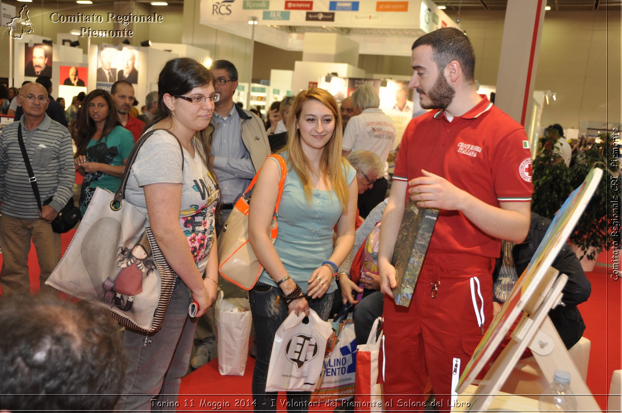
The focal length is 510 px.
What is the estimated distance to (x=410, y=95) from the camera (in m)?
12.6

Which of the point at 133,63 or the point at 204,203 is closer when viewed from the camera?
the point at 204,203

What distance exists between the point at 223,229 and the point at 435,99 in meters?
1.07

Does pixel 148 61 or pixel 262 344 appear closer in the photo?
pixel 262 344

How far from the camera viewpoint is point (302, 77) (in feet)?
39.6

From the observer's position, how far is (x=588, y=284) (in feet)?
7.79

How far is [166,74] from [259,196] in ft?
1.91

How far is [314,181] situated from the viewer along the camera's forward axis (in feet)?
7.21

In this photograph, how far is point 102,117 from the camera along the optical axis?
376cm

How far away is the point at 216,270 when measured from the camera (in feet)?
6.88

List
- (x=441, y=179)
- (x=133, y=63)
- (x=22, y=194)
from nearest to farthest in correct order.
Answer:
(x=441, y=179)
(x=22, y=194)
(x=133, y=63)

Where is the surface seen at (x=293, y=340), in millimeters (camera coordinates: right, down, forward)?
(-71, 550, 2092)

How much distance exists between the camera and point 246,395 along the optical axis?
2.84 meters

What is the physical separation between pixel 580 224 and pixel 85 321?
5.63 metres

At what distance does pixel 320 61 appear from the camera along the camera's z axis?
1249 cm

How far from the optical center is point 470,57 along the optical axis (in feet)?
5.57

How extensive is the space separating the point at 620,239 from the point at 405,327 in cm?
209

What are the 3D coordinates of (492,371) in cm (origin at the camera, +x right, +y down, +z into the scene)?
(42, 38, 117)

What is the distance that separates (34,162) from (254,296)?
2.18m

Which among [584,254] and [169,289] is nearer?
[169,289]

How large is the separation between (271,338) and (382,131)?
346 cm

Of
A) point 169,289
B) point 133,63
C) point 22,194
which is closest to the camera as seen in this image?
point 169,289

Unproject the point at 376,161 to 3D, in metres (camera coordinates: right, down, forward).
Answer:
(0.44, -0.31, 3.45)
